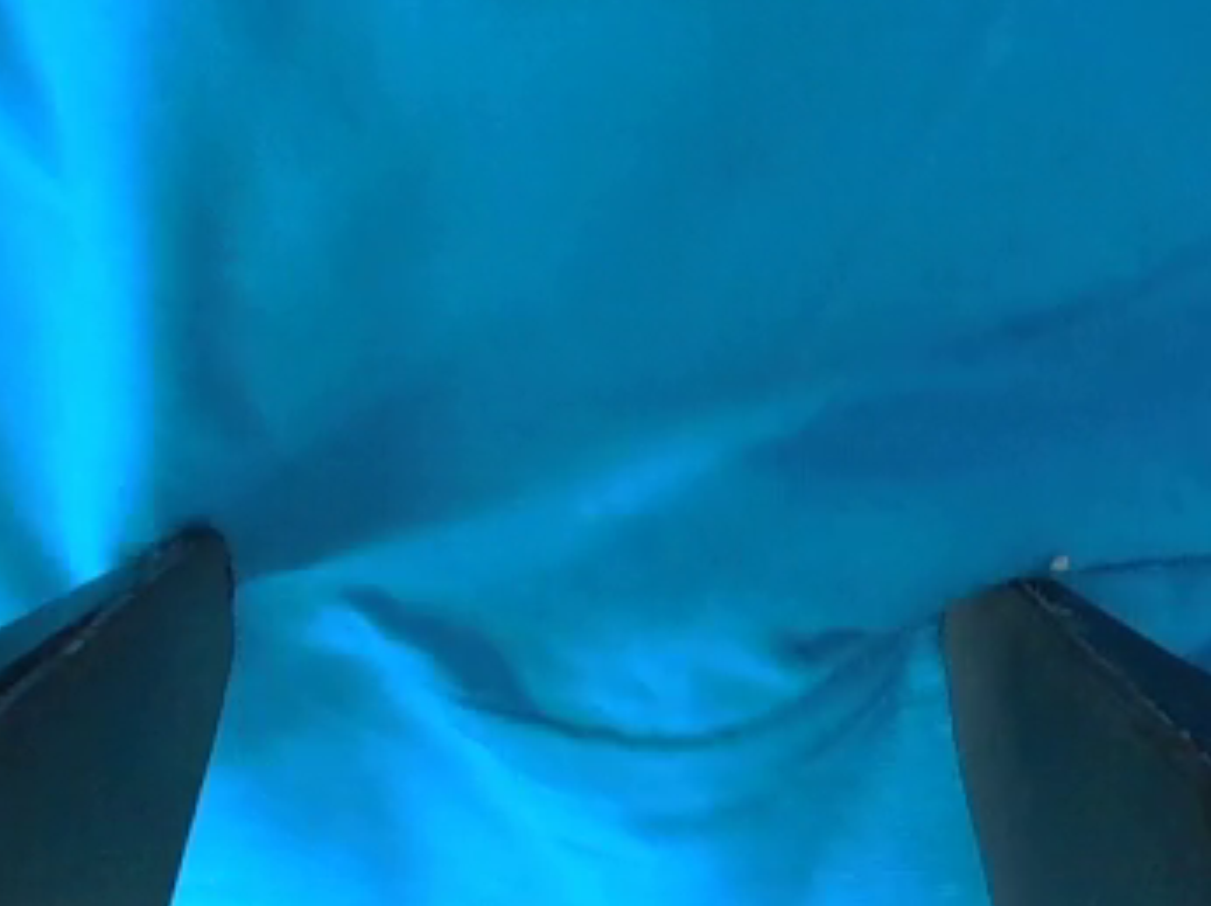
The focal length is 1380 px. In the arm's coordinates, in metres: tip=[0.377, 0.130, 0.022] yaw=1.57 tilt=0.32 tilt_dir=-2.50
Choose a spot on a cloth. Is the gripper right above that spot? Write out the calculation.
Cloth: pixel (698, 120)
Where the gripper would land: (581, 565)
Offset right in the picture ~ 0.011 m
Offset up in the picture ~ 0.050 m
Picture right, in the arm's axes = (cos(yaw), sin(yaw)) = (cos(1.57), sin(1.57)) = (0.001, 1.000)
Picture up, in the arm's axes = (-sin(yaw), cos(yaw)) = (-1.000, 0.001)
Move = offset right * picture right + offset up * picture up = 0.011 * (0.001, 1.000) + 0.050 * (-1.000, 0.001) = (-0.050, 0.011) m
New position = tip + move = (0.377, 0.130) + (-0.050, 0.011) = (0.327, 0.141) m
Distance to move = sqrt((-0.050)**2 + 0.011**2) = 0.051 m
Lined up (within 0.02 m)? 0.051 >= 0.02, so no
